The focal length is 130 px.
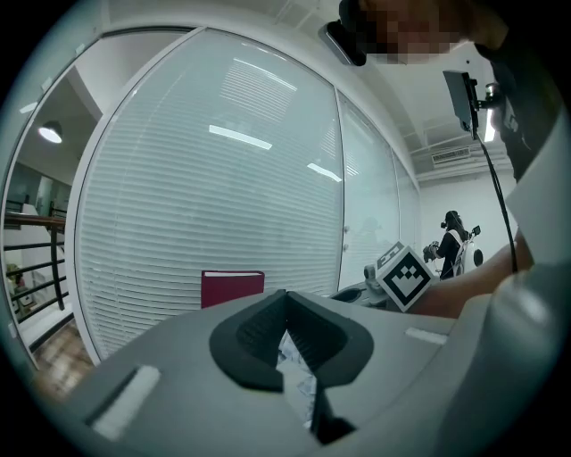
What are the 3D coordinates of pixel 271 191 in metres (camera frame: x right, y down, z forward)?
(-0.053, -0.135, 0.504)

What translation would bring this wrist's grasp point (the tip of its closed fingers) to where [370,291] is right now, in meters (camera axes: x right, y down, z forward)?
(0.128, 0.051, 0.072)

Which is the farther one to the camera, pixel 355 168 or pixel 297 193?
pixel 355 168

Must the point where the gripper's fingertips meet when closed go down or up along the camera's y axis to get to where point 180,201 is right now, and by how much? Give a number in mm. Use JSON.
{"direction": "up", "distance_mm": 131}

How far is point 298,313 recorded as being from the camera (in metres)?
0.082

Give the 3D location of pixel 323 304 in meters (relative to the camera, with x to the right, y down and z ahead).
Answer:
(0.023, 0.049, 0.075)

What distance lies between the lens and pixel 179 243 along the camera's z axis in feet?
1.123

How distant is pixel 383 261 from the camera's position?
0.180m

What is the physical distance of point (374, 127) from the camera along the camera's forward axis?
3.770ft

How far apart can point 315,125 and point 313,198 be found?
452 millimetres

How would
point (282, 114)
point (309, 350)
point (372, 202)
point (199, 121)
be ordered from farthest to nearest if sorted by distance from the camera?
point (372, 202), point (282, 114), point (199, 121), point (309, 350)

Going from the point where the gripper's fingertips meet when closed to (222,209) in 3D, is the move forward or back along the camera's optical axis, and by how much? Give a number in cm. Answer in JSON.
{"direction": "forward", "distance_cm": 30.3}

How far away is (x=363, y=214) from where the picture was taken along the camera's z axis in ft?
2.722

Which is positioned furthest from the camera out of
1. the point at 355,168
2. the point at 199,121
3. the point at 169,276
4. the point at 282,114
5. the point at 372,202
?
the point at 372,202

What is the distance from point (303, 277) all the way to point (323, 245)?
17.6 cm

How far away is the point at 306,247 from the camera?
0.575 meters

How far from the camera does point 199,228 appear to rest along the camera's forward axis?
0.374m

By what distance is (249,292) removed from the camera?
0.354 meters

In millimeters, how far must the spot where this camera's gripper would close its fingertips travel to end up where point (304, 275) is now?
489

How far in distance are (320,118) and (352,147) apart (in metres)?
0.328

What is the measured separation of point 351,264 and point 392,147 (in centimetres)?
182.5

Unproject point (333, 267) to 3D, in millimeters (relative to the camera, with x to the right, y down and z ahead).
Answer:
(246, 212, 659)

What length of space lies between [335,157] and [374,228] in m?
0.596

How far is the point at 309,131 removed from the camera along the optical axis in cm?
62.3

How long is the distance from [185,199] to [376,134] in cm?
184.3

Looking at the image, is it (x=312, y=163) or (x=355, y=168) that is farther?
(x=355, y=168)

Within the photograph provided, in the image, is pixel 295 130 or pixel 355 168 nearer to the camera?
pixel 295 130
